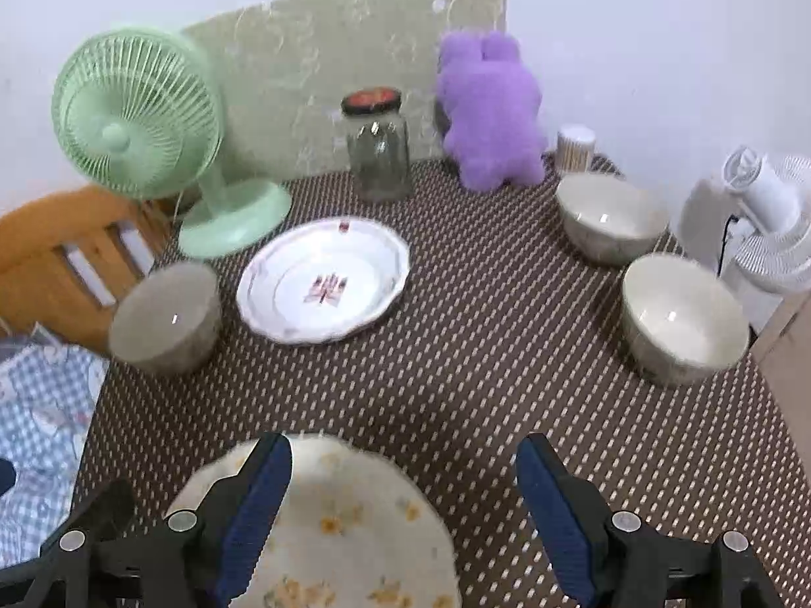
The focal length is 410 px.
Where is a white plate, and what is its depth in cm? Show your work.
Position in the image: (323, 280)
Edge pixels: (244, 320), (403, 241)
Size in pixels = sqrt((403 - 244)**2 + (320 - 241)**2) = 178 px
Real size ~ 17.3 cm
Depth = focal length * real size / size in pixels = 410 * 17.3 / 178 = 39.8 cm
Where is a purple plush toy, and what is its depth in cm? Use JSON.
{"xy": [488, 93], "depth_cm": 42.9}
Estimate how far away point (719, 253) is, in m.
0.57
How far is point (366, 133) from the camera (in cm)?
42.2
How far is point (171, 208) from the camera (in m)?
0.56
